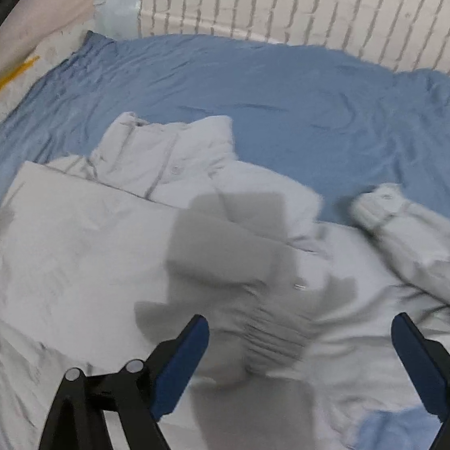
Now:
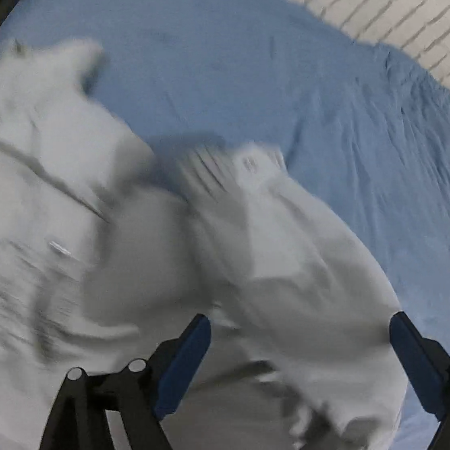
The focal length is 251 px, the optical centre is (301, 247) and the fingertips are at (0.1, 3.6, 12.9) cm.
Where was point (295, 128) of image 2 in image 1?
[395, 167]
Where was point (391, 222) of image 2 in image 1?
out of view
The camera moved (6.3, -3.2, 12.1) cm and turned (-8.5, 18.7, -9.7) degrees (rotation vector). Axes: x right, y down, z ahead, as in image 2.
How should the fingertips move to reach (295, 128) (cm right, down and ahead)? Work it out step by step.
In image 1: (395, 167)
Lens distortion: too large to triangulate
Depth by eye ≈ 30.2 cm
Right of the camera ≈ -0.9 cm
Down from the camera ≈ -15.6 cm
From the fingertips = (right, down, depth) − fingertips = (-0.9, -15.6, 30.2) − (0.1, 3.6, 12.9) = (-1.0, -19.2, 17.3) cm
Would the fingertips close on that exact spot? no
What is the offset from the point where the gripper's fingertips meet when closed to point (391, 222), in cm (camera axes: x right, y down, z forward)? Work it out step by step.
In image 1: out of view, so can't triangulate
Depth by eye ≈ 34.1 cm
Right of the camera ≈ 12.8 cm
Down from the camera ≈ -3.5 cm
From the fingertips = (right, down, depth) − fingertips = (12.8, -3.5, 34.1) − (0.1, 3.6, 12.9) = (12.7, -7.1, 21.2) cm
Would the fingertips close on that exact spot? no
